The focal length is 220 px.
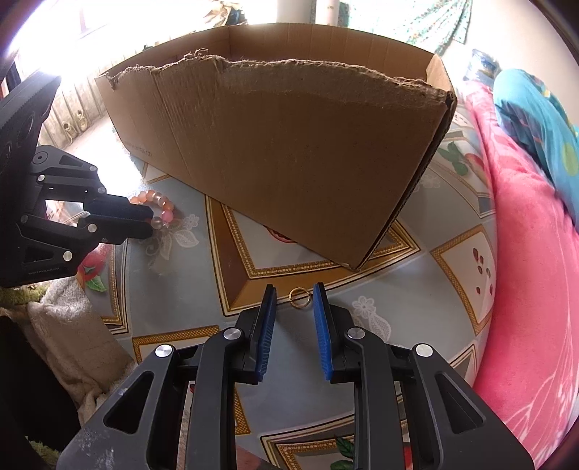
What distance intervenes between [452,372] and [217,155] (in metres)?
0.14

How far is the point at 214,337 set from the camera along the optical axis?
7.4 centimetres

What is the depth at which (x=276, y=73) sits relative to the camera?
5.7 centimetres

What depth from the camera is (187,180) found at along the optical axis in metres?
0.16

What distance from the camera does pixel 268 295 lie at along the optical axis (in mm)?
107

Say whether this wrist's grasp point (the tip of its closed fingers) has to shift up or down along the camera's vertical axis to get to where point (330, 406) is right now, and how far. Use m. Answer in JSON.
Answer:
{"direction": "down", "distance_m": 0.047}

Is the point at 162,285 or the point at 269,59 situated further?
the point at 269,59

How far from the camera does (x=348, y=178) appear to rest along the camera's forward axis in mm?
79

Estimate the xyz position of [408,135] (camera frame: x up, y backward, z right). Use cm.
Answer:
(2.9, -5.3, 3.2)

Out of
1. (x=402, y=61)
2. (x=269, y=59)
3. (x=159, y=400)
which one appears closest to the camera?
(x=159, y=400)

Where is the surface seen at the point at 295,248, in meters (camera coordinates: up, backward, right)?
(-0.007, -0.142, 0.000)

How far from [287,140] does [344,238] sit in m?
0.06

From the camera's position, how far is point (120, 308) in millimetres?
113

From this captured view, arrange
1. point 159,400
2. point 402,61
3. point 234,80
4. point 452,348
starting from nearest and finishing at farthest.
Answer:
point 159,400 < point 234,80 < point 452,348 < point 402,61

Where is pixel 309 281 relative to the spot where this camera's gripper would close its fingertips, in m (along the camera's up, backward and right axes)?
(0.011, -0.001, 0.007)

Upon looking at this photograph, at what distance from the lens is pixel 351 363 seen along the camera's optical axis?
0.07 metres

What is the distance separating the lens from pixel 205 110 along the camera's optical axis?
0.09 metres

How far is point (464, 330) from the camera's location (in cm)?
9.4

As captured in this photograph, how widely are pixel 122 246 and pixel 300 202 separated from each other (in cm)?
14.5

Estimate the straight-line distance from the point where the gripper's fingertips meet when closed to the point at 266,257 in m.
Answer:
0.03

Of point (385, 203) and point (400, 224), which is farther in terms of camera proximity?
point (400, 224)

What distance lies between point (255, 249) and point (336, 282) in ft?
0.18

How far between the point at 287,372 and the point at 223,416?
0.210 feet

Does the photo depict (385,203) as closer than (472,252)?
Yes

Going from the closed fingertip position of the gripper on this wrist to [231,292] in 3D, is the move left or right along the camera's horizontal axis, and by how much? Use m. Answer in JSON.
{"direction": "left", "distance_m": 0.039}

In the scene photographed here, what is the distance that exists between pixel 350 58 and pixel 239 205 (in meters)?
0.22

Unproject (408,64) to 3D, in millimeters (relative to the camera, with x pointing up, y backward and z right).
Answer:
(185, -160, 121)
